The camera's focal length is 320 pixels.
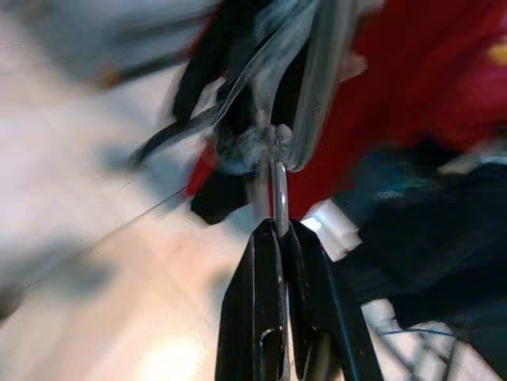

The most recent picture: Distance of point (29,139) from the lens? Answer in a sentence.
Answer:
The range from the camera to point (29,139) is 30.9 inches.
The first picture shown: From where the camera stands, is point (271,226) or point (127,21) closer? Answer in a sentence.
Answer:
Between point (271,226) and point (127,21), the one closer to the camera is point (271,226).
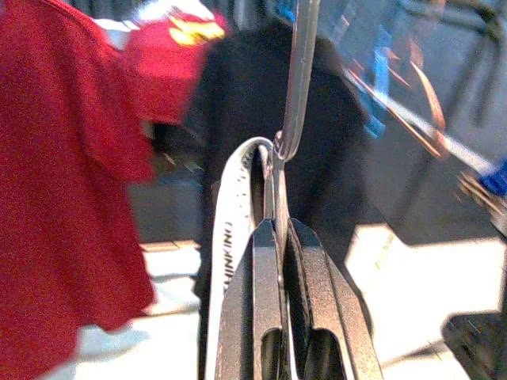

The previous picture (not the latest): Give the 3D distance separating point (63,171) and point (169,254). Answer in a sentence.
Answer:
Point (169,254) lies at a distance from point (63,171) of about 12.8 inches.
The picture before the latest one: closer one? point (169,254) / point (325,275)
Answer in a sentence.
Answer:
Depth-wise, of point (169,254) and point (325,275), the nearer is point (325,275).
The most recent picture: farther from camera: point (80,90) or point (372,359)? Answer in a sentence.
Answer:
Out of point (80,90) and point (372,359), the one further from the camera is point (80,90).
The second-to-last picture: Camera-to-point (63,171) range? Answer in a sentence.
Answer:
The depth of point (63,171) is 30.9 inches.
